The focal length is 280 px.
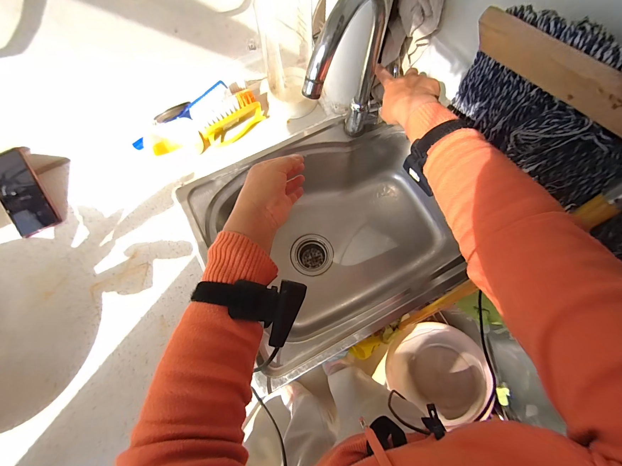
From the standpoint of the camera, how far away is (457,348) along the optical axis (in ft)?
3.82

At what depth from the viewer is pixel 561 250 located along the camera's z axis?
211 mm

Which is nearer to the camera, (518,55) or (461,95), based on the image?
(518,55)

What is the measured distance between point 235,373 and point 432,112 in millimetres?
369

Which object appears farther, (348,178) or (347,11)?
(348,178)

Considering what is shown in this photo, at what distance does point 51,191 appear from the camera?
0.55 m

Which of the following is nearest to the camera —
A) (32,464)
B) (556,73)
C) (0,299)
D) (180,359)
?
(180,359)

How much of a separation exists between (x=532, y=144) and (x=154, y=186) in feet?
2.11

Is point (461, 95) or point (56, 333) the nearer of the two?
point (461, 95)

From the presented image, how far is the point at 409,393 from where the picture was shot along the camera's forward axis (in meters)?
1.16

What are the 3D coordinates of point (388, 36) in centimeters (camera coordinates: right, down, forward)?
(14.3, -36.1, 50.9)

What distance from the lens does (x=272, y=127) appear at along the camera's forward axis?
24.15 inches

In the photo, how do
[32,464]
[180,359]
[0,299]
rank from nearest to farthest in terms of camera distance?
[180,359] < [32,464] < [0,299]

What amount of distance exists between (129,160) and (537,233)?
68.5cm

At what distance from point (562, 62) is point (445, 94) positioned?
0.938 ft

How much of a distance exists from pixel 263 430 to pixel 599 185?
4.423 ft

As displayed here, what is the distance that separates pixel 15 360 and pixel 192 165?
47.3 cm

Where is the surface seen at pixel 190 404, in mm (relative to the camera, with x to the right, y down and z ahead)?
(-91, 130, 210)

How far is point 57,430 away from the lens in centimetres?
43.9

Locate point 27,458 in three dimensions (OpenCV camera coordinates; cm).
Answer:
(-43.6, 34.6, 42.6)

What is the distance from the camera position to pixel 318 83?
12.66 inches

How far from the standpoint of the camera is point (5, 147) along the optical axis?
526 millimetres

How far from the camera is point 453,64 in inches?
19.38
